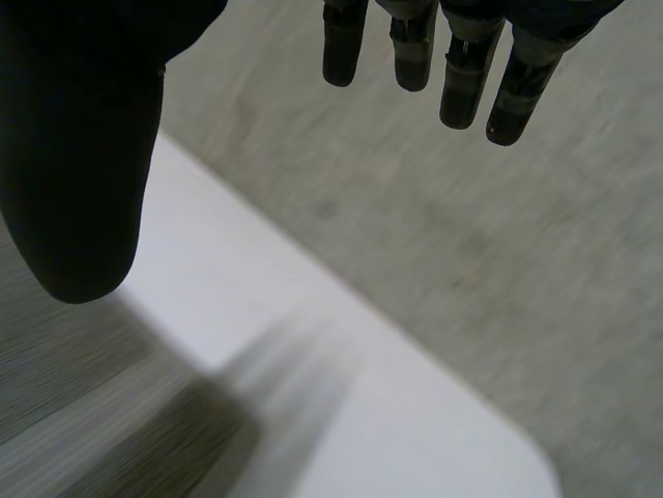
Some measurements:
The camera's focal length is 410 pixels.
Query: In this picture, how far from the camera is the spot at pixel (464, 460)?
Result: It's roughly 44.5 cm from the lens.
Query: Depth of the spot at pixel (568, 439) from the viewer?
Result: Its depth is about 53.0 cm.
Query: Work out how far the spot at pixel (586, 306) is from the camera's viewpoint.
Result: 48.8 cm, roughly.
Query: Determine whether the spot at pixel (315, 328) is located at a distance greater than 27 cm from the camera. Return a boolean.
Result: True
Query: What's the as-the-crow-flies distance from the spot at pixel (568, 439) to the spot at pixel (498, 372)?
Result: Just about 12.1 cm.
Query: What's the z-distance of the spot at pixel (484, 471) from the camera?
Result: Its depth is about 44.8 cm.
